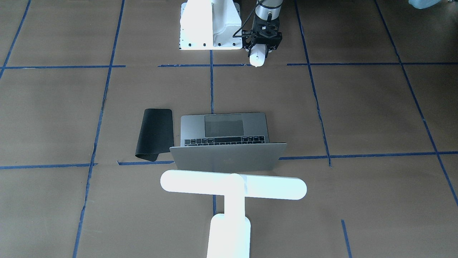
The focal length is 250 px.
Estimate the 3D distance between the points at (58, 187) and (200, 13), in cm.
78.4
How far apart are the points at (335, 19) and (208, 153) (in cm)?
91.8
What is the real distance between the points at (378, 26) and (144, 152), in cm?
115.1
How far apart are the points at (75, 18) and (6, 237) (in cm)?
86.7
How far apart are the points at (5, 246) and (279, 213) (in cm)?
80.2
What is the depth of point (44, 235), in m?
0.725
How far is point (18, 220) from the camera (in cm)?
73.2
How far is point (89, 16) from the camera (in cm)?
107.3
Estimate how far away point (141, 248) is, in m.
0.722
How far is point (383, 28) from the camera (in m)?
1.127
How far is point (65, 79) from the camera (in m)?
0.937
